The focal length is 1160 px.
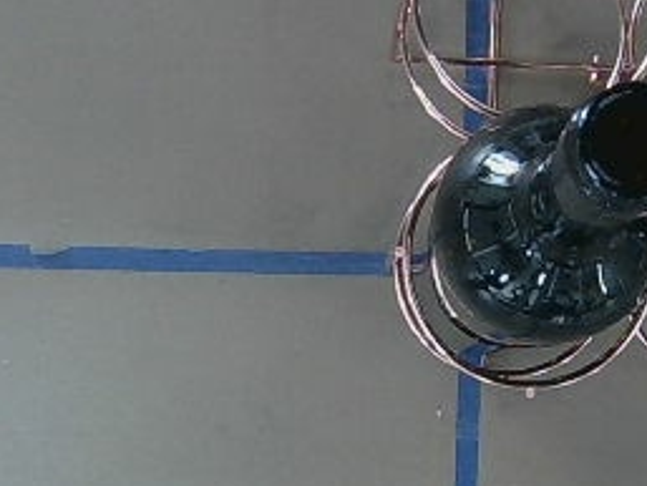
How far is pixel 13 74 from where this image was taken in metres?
0.511

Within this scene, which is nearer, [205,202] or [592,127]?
[592,127]

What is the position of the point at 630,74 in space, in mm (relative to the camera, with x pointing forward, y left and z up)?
(456, -120, 66)

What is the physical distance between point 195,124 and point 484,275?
0.684 feet

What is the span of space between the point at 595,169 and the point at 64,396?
319mm

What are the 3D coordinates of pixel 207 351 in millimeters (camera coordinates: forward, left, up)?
(504, 50, -47)

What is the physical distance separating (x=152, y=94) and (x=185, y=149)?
1.06 inches

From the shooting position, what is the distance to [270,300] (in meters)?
0.504

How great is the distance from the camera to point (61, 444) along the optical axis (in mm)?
504

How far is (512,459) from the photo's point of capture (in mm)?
499

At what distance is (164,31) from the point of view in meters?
0.509

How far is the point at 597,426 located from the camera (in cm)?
49.8

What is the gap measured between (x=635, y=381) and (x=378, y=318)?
116 mm

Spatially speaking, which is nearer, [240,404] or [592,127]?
[592,127]

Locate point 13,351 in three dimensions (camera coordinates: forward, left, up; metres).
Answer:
(0.506, 0.133, -0.047)

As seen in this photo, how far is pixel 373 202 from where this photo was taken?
0.505 meters

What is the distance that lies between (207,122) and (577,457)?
0.709 feet

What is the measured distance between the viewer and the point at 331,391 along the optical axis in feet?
1.648

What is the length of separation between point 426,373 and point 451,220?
173 millimetres

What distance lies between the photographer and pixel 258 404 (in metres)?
0.503
